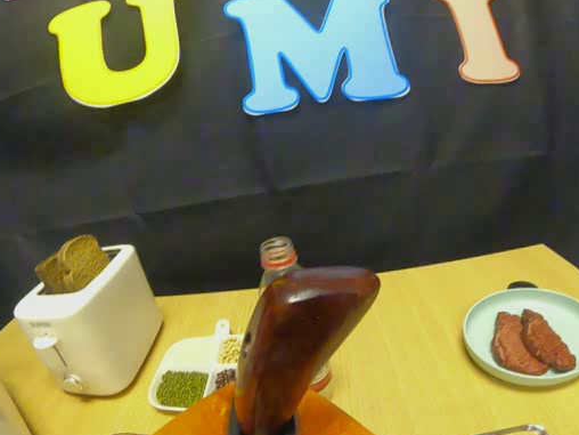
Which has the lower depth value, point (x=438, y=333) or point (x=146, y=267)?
Point (x=438, y=333).
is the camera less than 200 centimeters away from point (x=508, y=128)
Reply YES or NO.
YES.
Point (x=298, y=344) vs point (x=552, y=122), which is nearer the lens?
Point (x=298, y=344).
